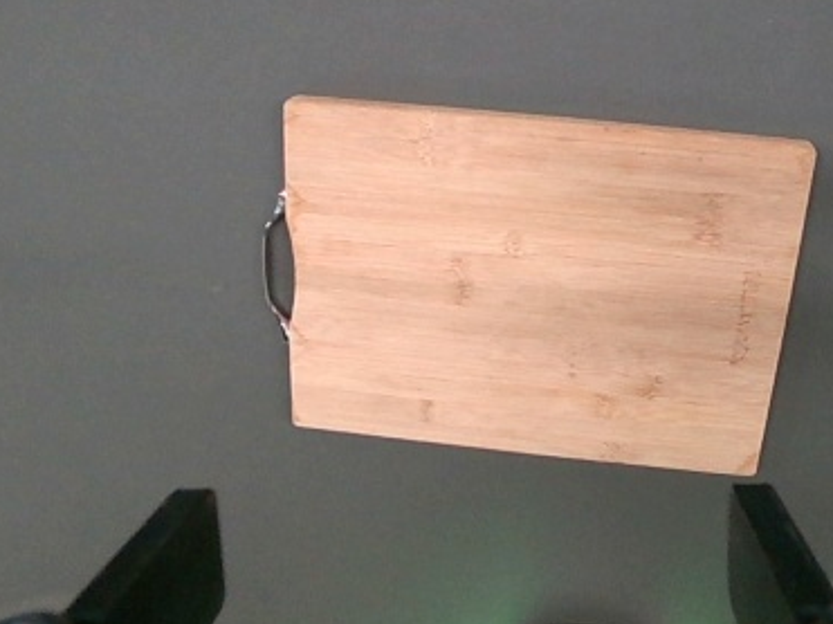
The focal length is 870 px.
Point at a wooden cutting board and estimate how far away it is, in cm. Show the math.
Pixel: (546, 283)
Edges: (296, 261), (789, 310)
Apparent size = sqrt((789 - 296)**2 + (310 - 261)**2) = 495 px
Real size ~ 32.6 cm
Distance from the camera = focal length * real size / apparent size = 870 * 32.6 / 495 = 57.3 cm
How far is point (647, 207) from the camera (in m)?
0.55
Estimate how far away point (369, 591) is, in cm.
67.7
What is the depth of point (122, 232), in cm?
59.6
